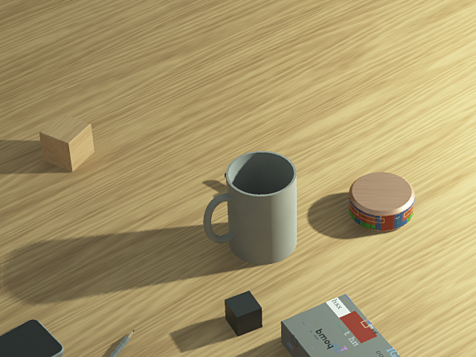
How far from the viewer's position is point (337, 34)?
214.7 cm

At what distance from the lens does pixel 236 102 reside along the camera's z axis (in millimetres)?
2024

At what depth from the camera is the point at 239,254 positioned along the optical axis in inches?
69.68

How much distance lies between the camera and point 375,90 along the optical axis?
2.04 m

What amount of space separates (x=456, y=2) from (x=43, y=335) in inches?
35.85

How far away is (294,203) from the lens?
1.73 m

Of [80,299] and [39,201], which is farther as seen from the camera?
[39,201]

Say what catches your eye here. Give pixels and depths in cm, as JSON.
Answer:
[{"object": "cube", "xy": [67, 142], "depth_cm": 188.4}, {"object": "can", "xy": [381, 201], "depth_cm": 179.7}]

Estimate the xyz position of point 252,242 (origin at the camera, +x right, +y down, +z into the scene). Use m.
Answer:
(0.018, 0.080, 1.744)

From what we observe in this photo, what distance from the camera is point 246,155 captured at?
1.75 meters

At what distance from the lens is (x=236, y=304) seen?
1.67 m

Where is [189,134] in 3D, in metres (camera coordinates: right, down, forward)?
(-0.068, -0.062, 1.971)

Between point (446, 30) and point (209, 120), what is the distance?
0.42 meters

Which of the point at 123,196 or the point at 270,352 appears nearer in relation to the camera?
the point at 270,352

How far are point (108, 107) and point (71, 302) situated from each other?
15.48 inches

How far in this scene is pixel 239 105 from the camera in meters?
2.02

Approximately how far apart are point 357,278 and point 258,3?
0.64 meters

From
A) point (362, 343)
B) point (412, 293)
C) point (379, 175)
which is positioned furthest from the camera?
point (379, 175)
